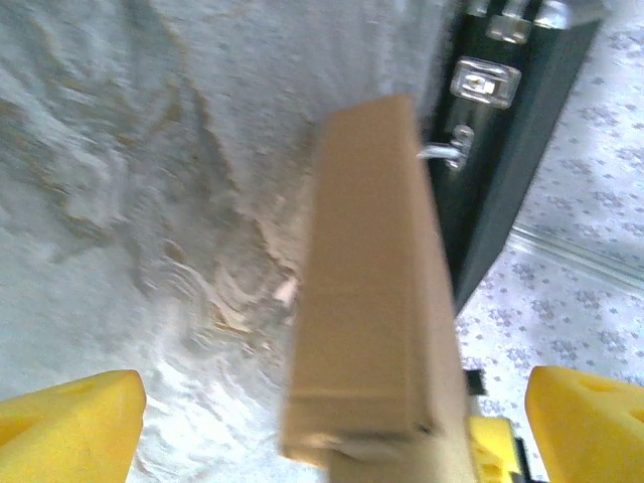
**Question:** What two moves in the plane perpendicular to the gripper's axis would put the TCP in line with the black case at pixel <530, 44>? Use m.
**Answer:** 0.124 metres to the right and 0.078 metres up

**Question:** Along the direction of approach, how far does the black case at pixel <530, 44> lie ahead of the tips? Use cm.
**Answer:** ~20.7 centimetres

